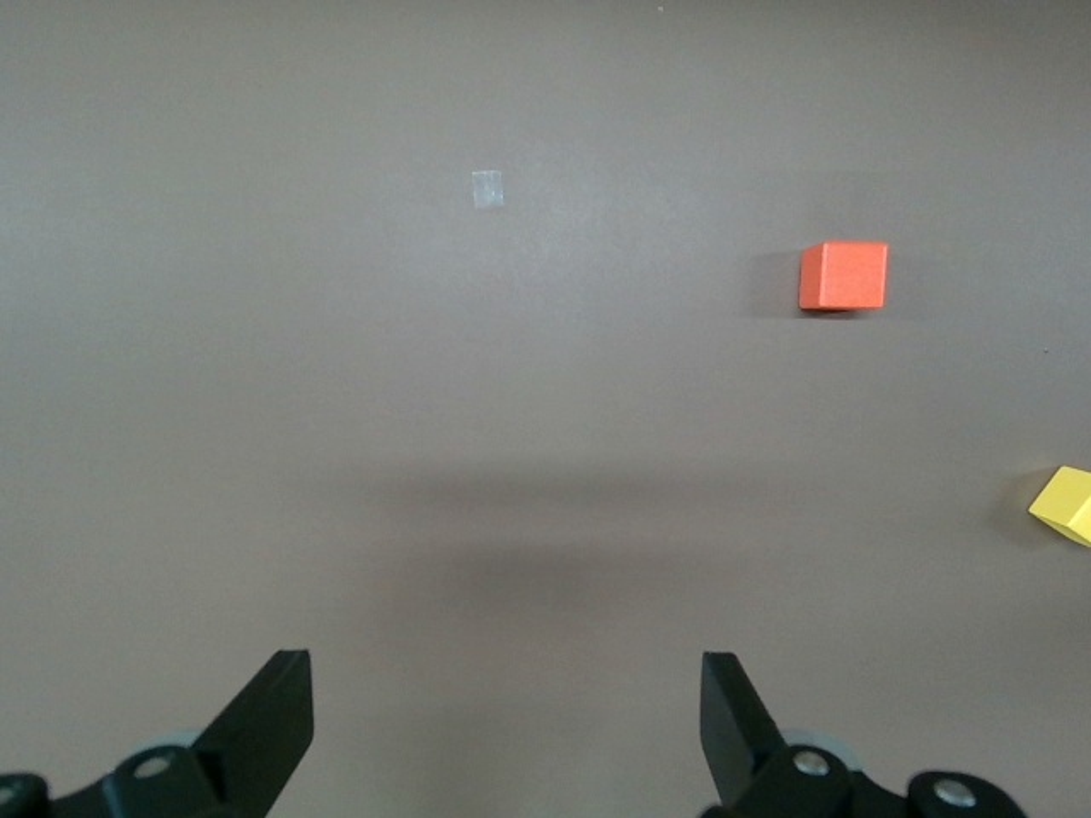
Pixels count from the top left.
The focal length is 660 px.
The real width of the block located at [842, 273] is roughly 0.060 metres.
